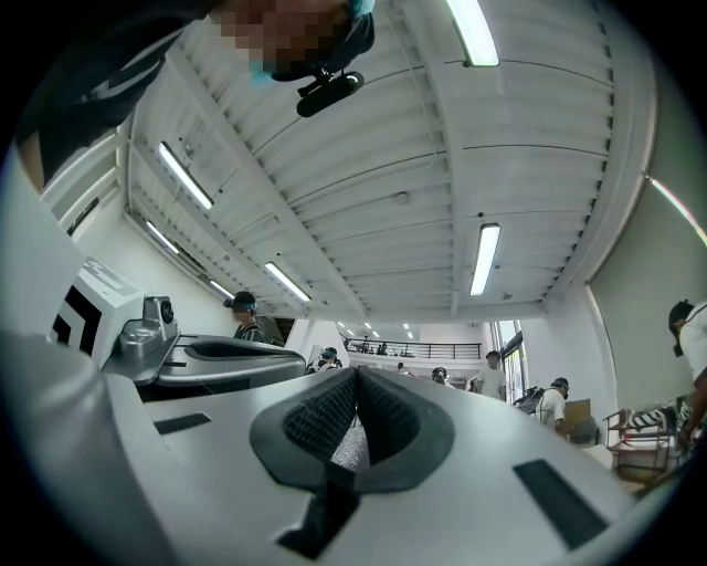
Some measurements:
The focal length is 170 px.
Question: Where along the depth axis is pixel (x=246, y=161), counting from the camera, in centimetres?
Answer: It's about 151.9 centimetres away.

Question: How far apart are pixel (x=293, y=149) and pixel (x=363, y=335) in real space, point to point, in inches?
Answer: Straight line: 158.5 inches.

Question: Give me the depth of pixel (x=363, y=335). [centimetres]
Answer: 422.3 centimetres from the camera.

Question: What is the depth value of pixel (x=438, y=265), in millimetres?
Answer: 2426 millimetres from the camera.

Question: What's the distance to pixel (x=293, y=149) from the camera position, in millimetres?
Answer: Approximately 1463 millimetres.

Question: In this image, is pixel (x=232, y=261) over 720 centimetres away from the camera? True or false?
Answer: False.

